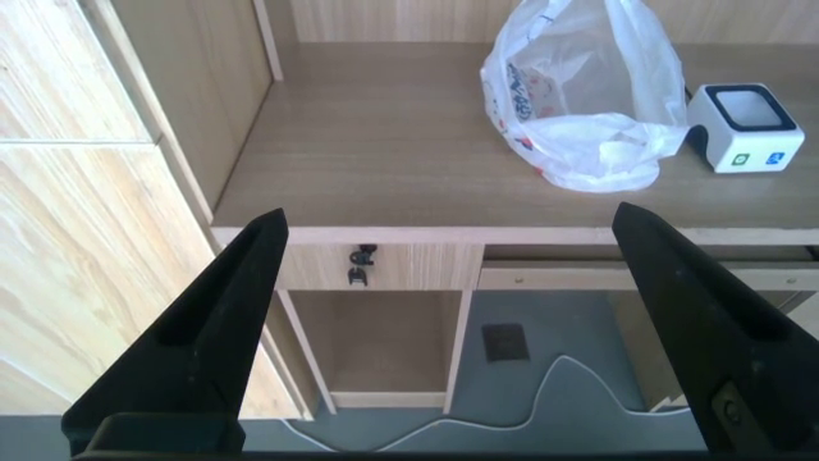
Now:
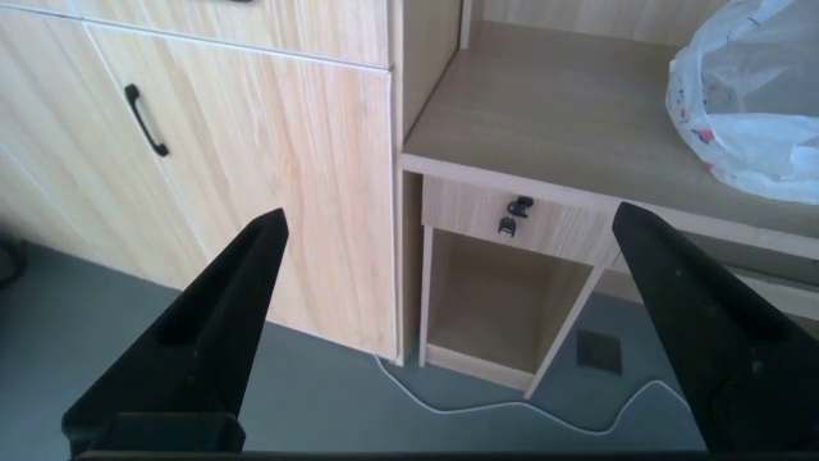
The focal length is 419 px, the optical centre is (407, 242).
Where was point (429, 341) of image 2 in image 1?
[331, 389]
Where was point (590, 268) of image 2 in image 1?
[459, 291]
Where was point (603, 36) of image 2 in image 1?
[425, 42]
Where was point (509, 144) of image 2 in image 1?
[337, 187]
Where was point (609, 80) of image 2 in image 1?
[436, 90]
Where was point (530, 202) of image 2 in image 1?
[373, 248]
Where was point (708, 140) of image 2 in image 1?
[530, 147]
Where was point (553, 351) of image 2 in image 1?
[453, 369]
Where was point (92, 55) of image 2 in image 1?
out of view
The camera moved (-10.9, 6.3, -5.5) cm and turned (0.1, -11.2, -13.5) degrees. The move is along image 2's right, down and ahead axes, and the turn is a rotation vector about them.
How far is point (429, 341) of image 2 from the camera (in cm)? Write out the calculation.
Same point in image 1: (331, 389)
Lens distortion: small
Corrected for the turn = (331, 389) rotated by (-0.1, 11.2, 13.5) degrees = (382, 375)
Parallax in x = 382 - 429 = -47 px
Pixels from centre = 382 - 407 = -25 px
Depth = (focal length · move right - pixels from centre · move ahead) / parallax = (419 · (-10.9) - (-25) · (-5.5)) / (-47) = (-4567.1 - 137.5) / (-47) = -4704.6 / (-47) = 100.1 cm
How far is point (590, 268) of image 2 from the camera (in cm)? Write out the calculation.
Same point in image 1: (459, 291)
Lens distortion: small
Corrected for the turn = (459, 291) rotated by (-0.1, 11.2, 13.5) degrees = (531, 315)
Parallax in x = 531 - 590 = -59 px
Pixels from centre = 531 - 407 = 124 px
Depth = (focal length · move right - pixels from centre · move ahead) / parallax = (419 · (-10.9) - 124 · (-5.5)) / (-59) = (-4567.1 - (-682)) / (-59) = -3885.1 / (-59) = 65.8 cm
